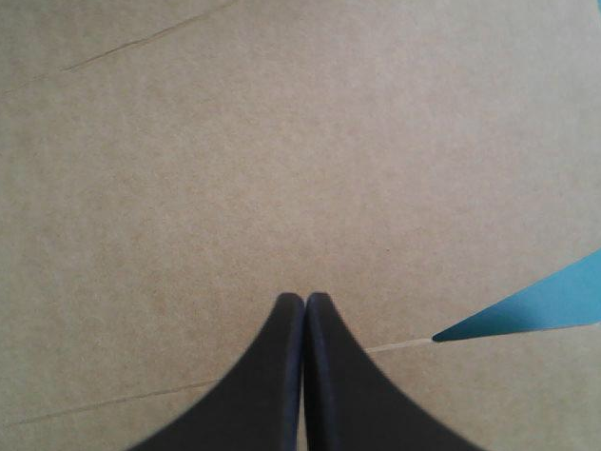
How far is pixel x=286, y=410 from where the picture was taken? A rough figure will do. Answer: Maybe 0.07 m.
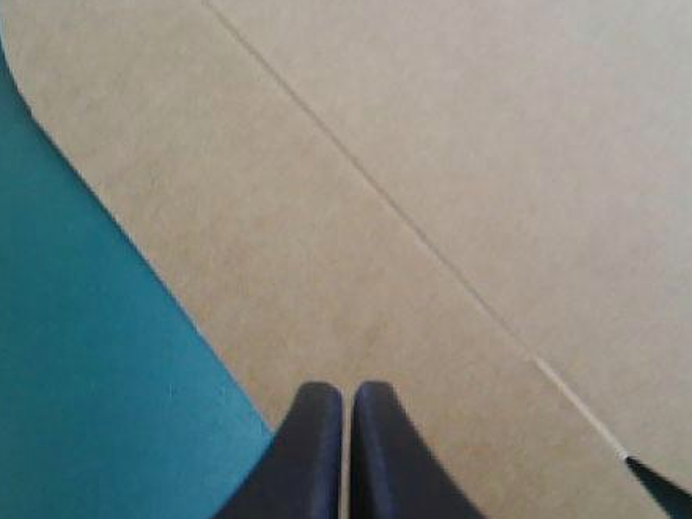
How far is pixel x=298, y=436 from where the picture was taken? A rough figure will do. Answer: Maybe 0.10 m.
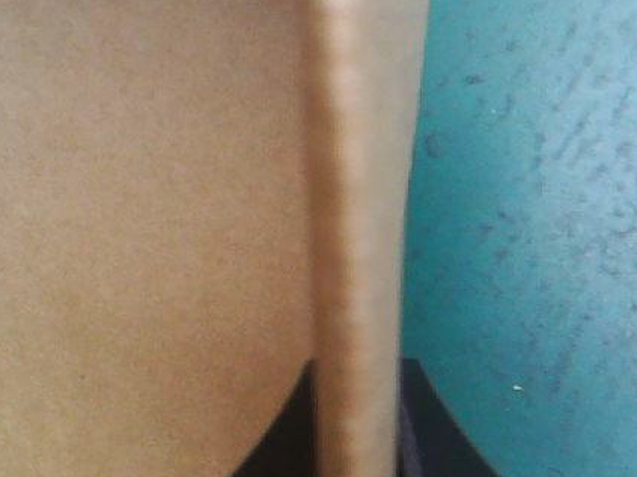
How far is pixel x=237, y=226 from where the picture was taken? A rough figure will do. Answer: Maybe 0.15 m.
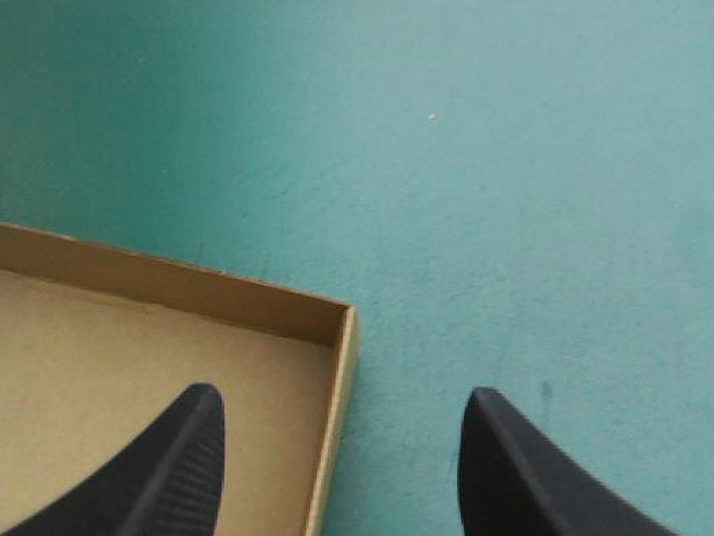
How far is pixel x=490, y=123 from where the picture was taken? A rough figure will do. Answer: Maybe 0.51 m.
